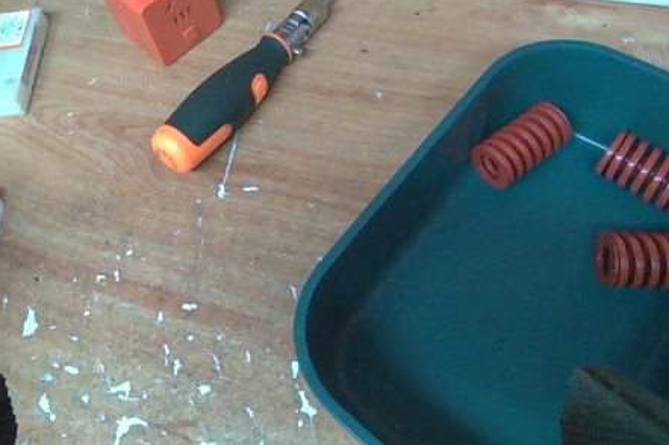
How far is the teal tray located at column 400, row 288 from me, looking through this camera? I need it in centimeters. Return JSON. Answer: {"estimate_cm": 33.0}
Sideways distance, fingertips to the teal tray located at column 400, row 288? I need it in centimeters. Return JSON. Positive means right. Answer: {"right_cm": 6.2}
